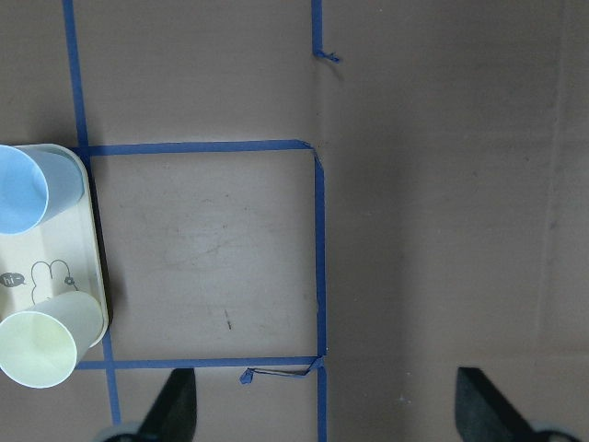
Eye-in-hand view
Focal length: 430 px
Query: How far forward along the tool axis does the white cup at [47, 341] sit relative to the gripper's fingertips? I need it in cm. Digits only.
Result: 27.6
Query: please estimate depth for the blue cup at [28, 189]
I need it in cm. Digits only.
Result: 43.5
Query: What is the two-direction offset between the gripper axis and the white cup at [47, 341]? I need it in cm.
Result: left by 27.7 / down by 9.9
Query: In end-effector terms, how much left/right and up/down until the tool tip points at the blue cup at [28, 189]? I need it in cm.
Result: left by 28.8 / up by 6.0
